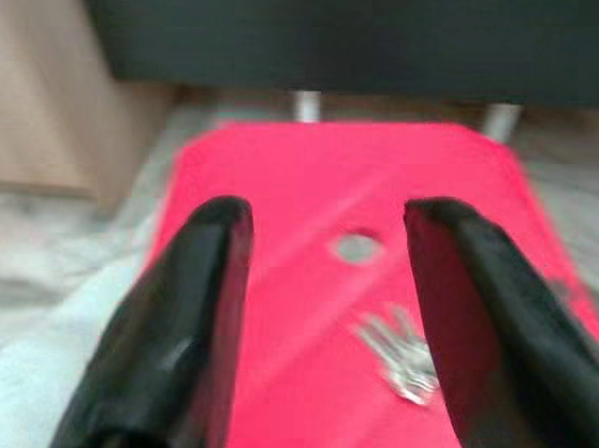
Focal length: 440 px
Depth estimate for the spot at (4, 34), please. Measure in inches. about 22 in
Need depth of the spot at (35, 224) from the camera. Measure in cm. about 84 cm
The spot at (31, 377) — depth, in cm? about 65 cm
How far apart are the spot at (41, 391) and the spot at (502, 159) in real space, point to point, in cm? about 69 cm
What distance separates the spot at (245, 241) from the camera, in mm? about 85 mm
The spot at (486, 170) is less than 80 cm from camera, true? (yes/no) yes
